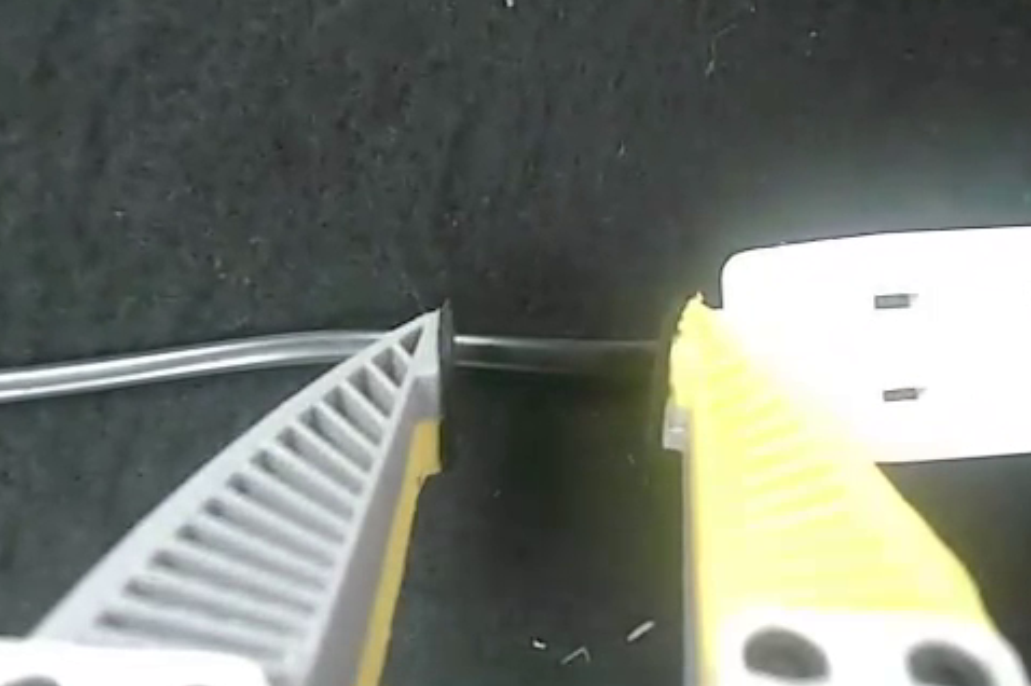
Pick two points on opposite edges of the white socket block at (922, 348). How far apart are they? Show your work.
Real size: about 2.9 cm
Edge pixels: (913, 231), (931, 461)
Size in pixels = sqrt((931 - 913)^2 + (461 - 231)^2) = 231 px
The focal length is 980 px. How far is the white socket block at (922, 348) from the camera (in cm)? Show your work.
Depth = focal length * real size / size in pixels = 980 * 2.9 / 231 = 12.3 cm
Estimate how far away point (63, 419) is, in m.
0.136
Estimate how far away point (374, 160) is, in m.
0.143
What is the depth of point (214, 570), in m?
0.083
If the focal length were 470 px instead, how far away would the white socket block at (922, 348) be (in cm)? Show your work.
Depth = focal length * real size / size in pixels = 470 * 2.9 / 231 = 5.9 cm
